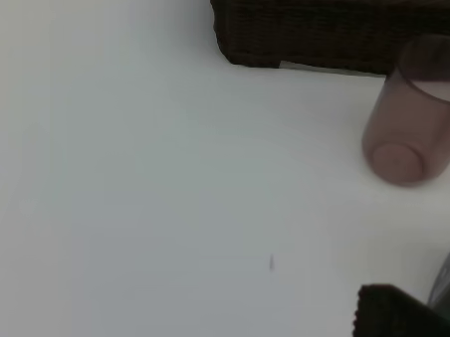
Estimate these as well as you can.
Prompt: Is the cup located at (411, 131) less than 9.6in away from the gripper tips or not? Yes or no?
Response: no

